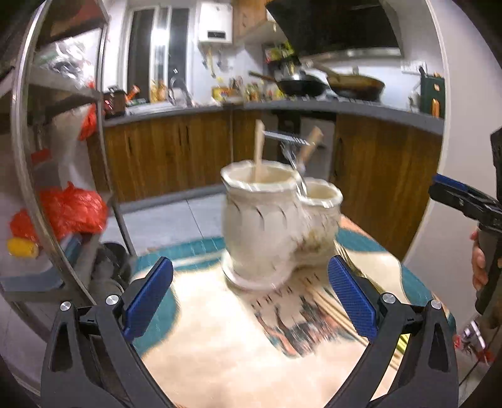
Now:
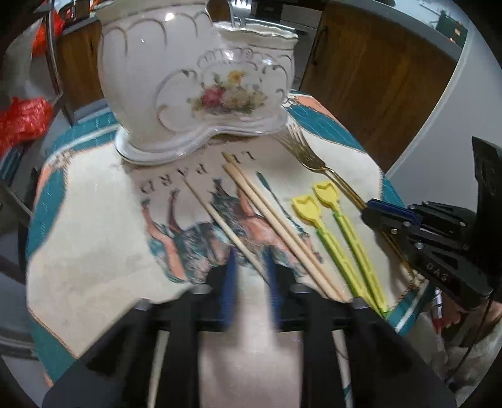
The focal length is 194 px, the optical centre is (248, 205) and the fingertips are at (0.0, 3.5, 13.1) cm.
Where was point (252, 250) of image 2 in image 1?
[332, 332]
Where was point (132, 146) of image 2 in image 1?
[241, 277]
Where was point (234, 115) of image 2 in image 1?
[309, 255]
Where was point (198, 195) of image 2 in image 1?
[293, 307]
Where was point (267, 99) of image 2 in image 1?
[328, 243]
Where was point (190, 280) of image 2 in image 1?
[301, 355]
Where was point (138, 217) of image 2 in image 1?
[256, 324]
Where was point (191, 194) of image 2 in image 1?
[288, 307]
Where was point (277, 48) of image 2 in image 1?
[333, 210]
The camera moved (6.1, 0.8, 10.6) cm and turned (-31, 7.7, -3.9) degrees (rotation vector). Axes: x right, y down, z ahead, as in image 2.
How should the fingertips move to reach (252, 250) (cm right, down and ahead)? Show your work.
Same point in image 1: (332, 332)
Lens distortion: too large to triangulate
Depth by eye ≈ 13.6 cm
Right of the camera = (x - centre x) * depth / focal length = (252 - 248) * 13.6 / 194 = 0.3 cm
Down from the camera = (y - centre y) * depth / focal length = (250 - 205) * 13.6 / 194 = 3.2 cm
Offset = (right, down, depth) - fingertips = (0.3, 3.2, 13.6) - (0.0, 3.5, 13.1) = (0.3, -0.3, 0.5) cm
Between the fingers? maybe
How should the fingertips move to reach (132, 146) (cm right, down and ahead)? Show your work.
Same point in image 1: (241, 277)
Lens distortion: too large to triangulate
Depth by eye ≈ 14.7 cm
Right of the camera ≈ -10.5 cm
Down from the camera ≈ -5.4 cm
Offset = (right, down, depth) - fingertips = (-10.5, -5.4, 14.7) - (0.0, 3.5, 13.1) = (-10.5, -8.9, 1.6) cm
Between the fingers? no
